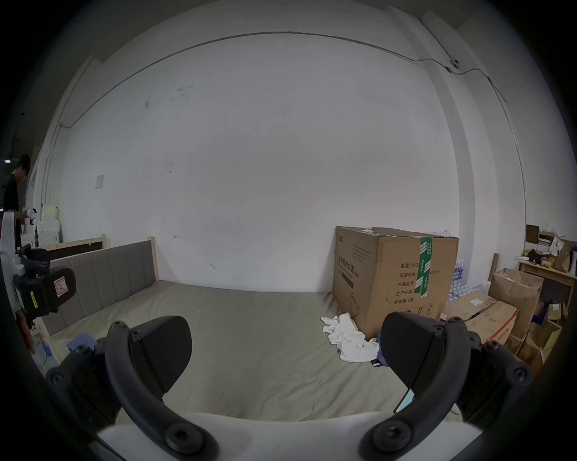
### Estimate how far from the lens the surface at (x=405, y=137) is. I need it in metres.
1.144

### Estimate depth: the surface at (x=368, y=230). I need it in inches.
44.4

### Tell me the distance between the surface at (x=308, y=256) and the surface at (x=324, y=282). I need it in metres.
0.246

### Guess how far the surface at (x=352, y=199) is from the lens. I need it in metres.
1.191

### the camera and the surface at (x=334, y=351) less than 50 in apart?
yes

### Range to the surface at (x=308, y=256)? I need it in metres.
1.222

